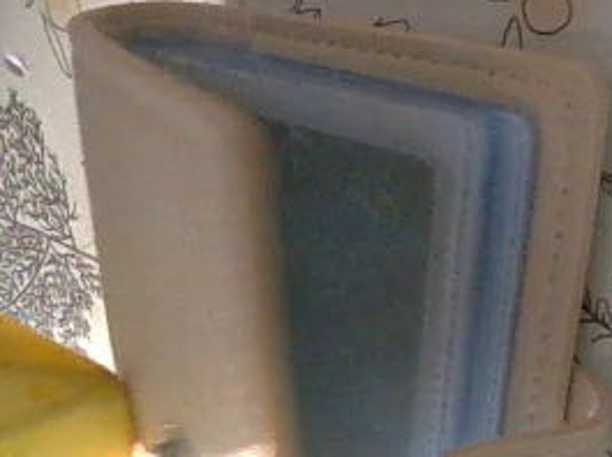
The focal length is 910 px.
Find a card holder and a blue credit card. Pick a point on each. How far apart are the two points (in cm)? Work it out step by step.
Card holder: at (345, 213), depth ≈ 12.6 cm
Blue credit card: at (405, 178), depth ≈ 12.0 cm
Difference across the image ≈ 0.9 cm
Depth difference = 12.6 − 12.0 = 0.6 cm
Total distance = √(difference across the image² + depth difference²) = √(0.9² + 0.6²) = 1.1 cm
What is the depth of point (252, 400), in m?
0.120
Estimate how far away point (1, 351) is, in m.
0.143
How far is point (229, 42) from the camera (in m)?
0.137
